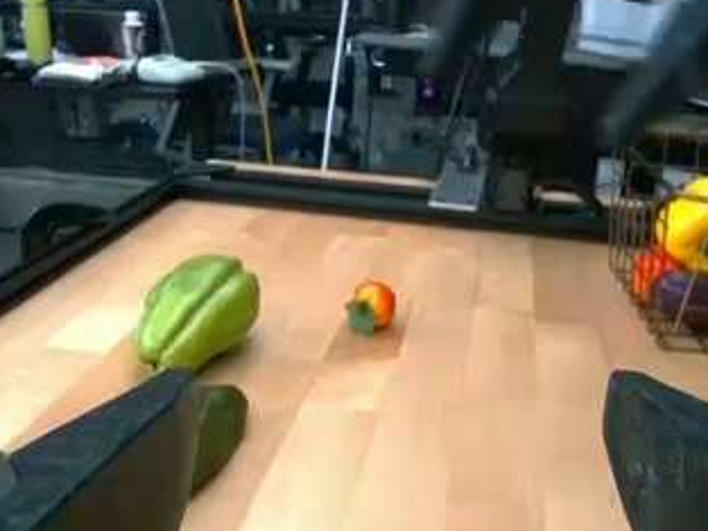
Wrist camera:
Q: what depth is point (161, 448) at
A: approximately 88 mm
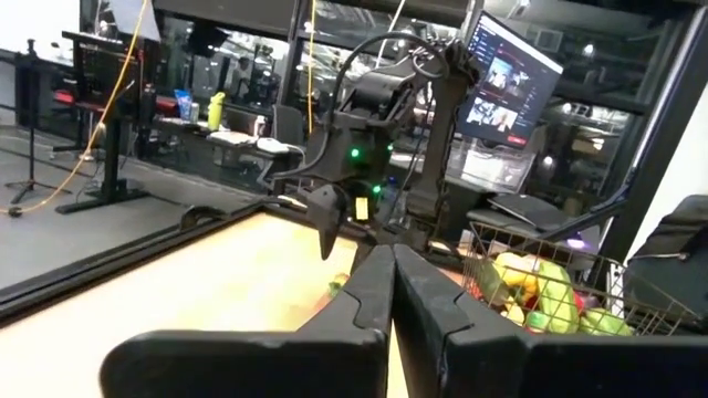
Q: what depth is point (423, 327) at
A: approximately 70 mm
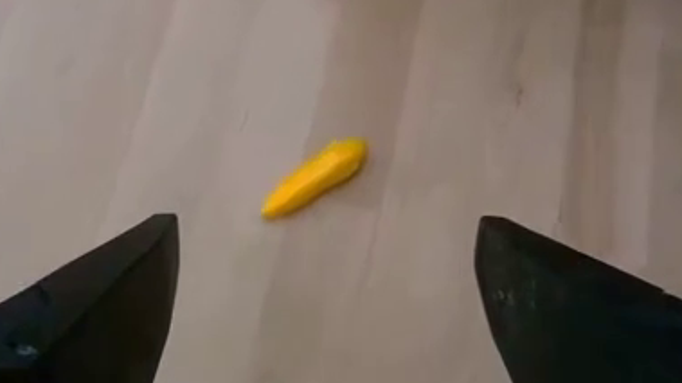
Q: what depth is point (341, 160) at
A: approximately 306 mm
